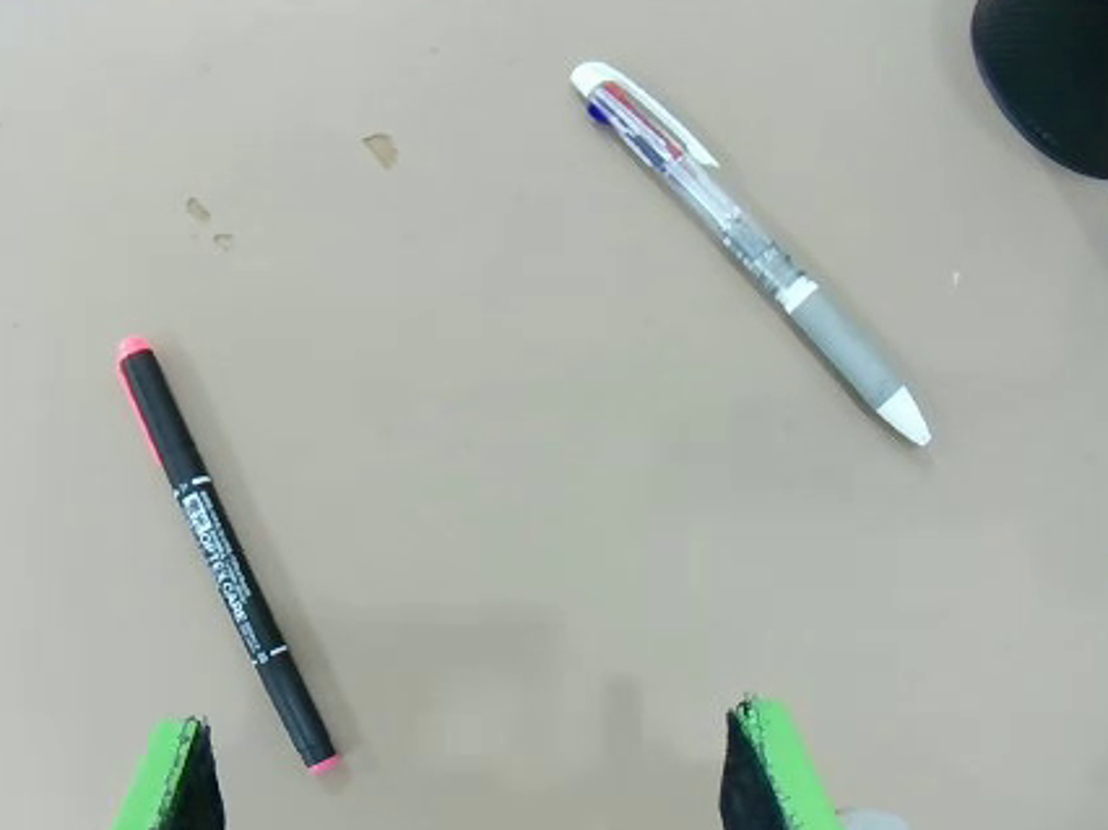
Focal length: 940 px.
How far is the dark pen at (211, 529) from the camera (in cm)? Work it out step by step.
True size ≈ 13.3 cm
Edge pixels: (125, 339), (323, 772)
Size in the image = √((323 - 125)² + (772 - 339)²) = 476 px
Depth = focal length · true size / size in the image = 940 · 13.3 / 476 = 26.3 cm
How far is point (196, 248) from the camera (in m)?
0.269
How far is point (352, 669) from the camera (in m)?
0.248
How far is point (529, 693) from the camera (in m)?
0.241
